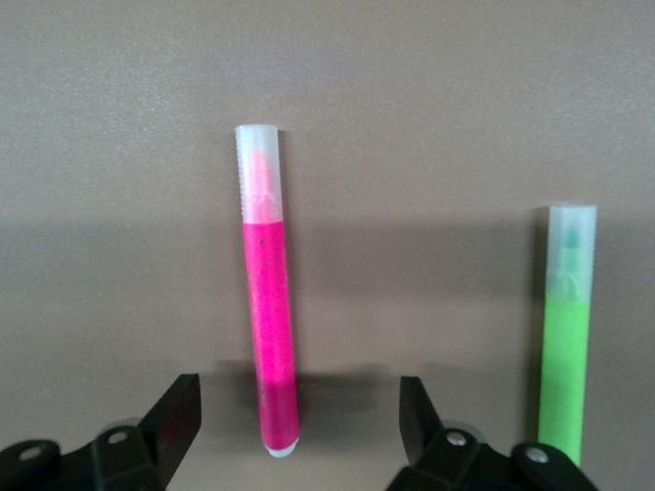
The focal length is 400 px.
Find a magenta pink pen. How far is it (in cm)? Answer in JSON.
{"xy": [258, 152], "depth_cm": 14.3}
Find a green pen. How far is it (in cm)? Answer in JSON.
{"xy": [571, 224], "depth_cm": 14.5}
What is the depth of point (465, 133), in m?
0.15
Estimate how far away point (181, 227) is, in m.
0.16
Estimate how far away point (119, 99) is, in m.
0.15
